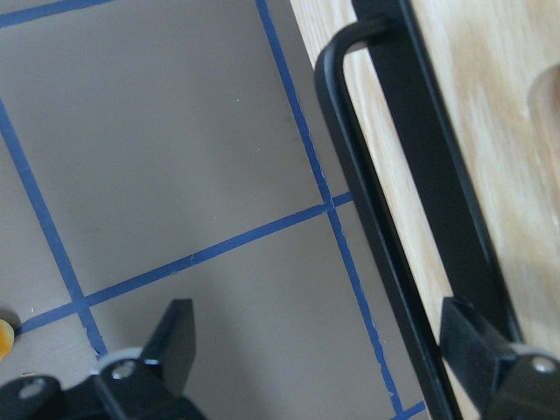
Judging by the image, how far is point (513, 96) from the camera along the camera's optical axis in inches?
4.84

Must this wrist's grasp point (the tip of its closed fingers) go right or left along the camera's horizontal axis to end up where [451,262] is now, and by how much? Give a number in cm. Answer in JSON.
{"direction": "right", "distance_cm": 5.3}

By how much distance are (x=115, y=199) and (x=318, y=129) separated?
196 millimetres

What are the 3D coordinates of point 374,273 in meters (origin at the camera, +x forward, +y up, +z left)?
(0.414, -0.066, -0.088)

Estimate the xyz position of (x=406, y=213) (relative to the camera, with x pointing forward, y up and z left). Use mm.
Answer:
(179, -2, -52)

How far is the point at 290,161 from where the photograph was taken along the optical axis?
38.9 cm

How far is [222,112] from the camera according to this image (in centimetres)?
37.2

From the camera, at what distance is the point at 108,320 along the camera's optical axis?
0.353 m

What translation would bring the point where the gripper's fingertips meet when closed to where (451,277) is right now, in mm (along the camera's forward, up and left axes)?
(5, 11, -54)

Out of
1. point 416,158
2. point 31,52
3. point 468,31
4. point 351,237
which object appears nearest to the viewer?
point 468,31

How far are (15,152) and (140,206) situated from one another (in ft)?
0.347

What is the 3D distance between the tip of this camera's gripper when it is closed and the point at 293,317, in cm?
24.5

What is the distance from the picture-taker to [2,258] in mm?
331

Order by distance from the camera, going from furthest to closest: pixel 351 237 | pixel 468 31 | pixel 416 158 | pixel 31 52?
pixel 351 237 → pixel 31 52 → pixel 416 158 → pixel 468 31

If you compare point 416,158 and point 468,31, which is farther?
point 416,158

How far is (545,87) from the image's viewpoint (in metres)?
0.115

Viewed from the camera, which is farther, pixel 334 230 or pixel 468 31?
pixel 334 230

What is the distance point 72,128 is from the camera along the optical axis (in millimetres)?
341

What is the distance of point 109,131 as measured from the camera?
0.349m

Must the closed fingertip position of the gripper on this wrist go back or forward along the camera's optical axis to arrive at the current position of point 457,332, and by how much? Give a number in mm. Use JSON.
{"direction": "back", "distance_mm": 30}

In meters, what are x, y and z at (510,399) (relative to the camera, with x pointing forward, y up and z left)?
(0.081, -0.038, -0.044)

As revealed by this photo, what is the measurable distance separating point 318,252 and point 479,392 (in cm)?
28.7

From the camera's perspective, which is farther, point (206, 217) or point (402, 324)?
point (206, 217)

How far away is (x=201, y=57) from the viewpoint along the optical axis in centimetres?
36.6

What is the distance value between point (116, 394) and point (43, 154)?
1.012 ft

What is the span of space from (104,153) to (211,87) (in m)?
0.109
